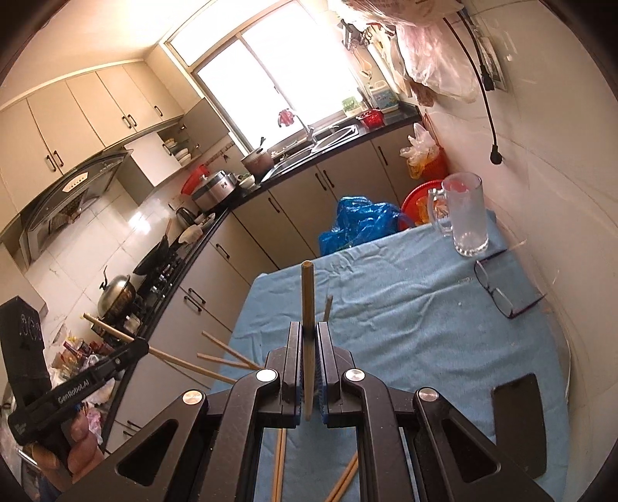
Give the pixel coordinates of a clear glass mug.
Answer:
(466,216)

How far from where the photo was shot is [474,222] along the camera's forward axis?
34.6 centimetres

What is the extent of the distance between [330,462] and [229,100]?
230.3cm

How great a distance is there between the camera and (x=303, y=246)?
1799mm

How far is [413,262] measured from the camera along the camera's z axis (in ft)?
1.553

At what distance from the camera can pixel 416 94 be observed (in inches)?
26.17

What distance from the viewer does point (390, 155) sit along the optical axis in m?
1.214

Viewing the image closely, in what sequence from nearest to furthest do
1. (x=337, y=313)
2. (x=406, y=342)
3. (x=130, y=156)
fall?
(x=406, y=342) → (x=337, y=313) → (x=130, y=156)

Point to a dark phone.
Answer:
(520,421)

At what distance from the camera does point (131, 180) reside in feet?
4.295

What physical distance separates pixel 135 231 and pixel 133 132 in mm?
733

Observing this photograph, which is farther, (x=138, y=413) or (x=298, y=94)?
(x=298, y=94)

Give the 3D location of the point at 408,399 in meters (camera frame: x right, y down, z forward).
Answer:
(0.035, 0.045, 0.066)

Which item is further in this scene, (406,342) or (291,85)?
(291,85)

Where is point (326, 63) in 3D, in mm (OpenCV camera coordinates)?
(167, -1562, 1322)

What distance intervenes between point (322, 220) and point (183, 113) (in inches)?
63.01

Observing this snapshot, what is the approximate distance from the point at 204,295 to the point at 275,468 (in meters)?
1.121

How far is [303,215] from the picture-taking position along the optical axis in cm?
160.7

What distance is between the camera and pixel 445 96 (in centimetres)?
55.0
